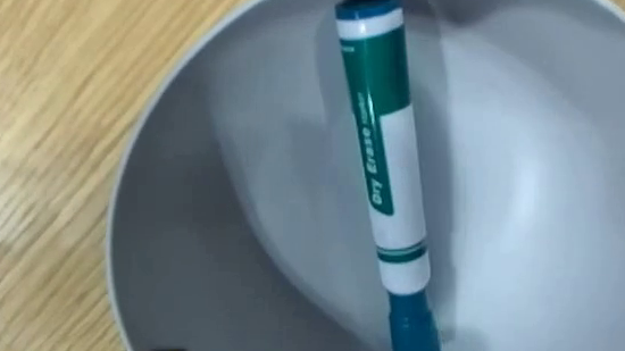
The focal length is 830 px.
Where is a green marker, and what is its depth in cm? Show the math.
Location: (394, 160)
Endpoints: (366, 188), (421, 180)
Span in pixels = √((421 - 366)² + (188 - 180)²) = 56 px
Actual span ≈ 1.7 cm
Depth = focal length · actual span / span in pixels = 830 · 1.7 / 56 = 25.2 cm
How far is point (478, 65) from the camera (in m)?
0.273
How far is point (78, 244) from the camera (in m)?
0.299
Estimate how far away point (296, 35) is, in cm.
26.5
